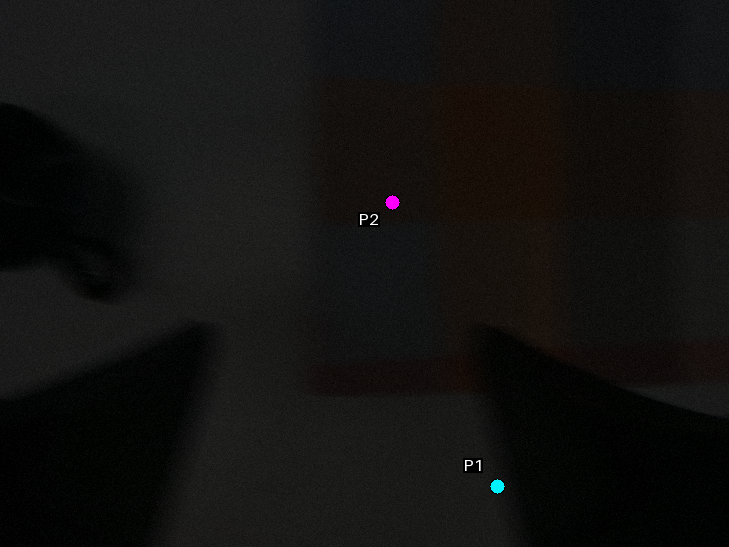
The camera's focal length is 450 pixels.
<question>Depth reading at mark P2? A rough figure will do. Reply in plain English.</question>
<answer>Relative to the camera, mark P2 sits at a depth of 338 mm.</answer>
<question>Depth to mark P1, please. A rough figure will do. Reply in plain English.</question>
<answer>The picture puts mark P1 at a depth of 361 mm.</answer>
